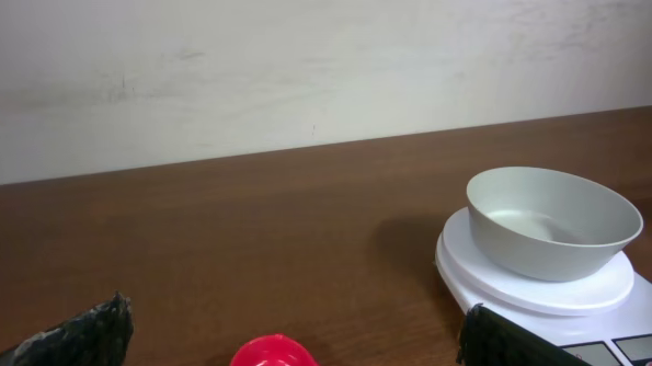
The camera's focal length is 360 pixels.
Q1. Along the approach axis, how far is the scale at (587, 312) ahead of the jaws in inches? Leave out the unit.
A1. 5.0

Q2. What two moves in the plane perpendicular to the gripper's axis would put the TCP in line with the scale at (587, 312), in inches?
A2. right: 8.4 / down: 4.7

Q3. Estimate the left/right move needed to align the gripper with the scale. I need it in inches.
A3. right: 8.4

